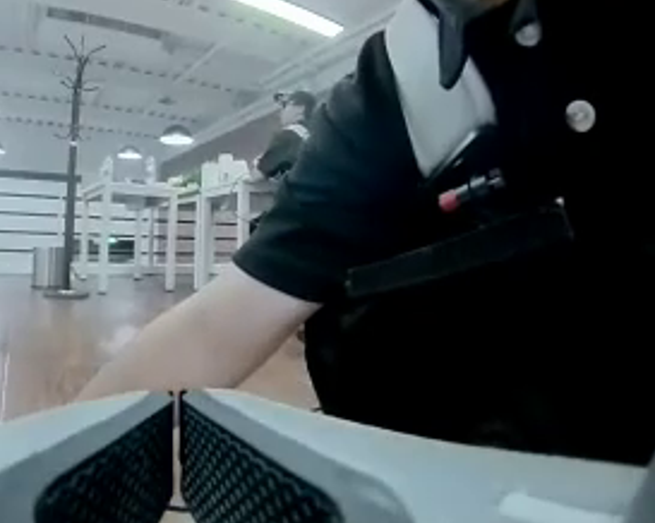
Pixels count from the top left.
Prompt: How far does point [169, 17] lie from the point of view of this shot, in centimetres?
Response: 311.1cm

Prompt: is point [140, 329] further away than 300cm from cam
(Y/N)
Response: N

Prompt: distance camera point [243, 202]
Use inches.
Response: 82.0in

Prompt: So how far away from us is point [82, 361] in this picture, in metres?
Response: 0.918m

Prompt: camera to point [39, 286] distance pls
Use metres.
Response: 1.889m

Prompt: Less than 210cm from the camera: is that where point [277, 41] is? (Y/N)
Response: N

